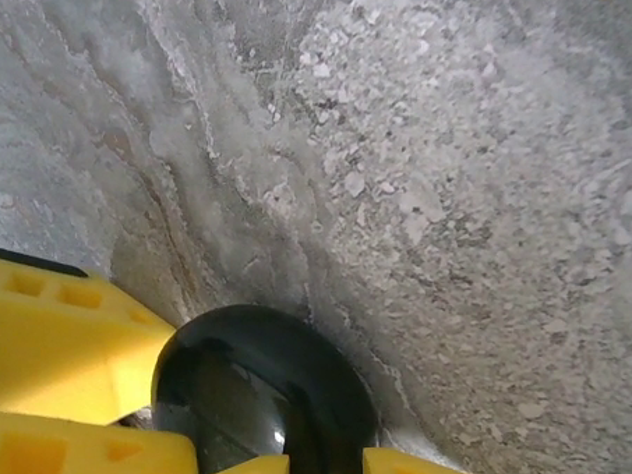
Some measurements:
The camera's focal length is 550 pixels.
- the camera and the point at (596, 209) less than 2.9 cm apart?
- no
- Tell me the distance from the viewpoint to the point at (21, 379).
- about 12.1 cm
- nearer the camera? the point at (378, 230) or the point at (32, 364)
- the point at (378, 230)
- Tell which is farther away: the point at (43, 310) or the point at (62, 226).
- the point at (62, 226)
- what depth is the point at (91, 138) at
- about 13.6 cm
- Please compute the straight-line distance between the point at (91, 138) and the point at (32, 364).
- about 5.6 cm
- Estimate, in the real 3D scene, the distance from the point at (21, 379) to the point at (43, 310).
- about 1.6 cm
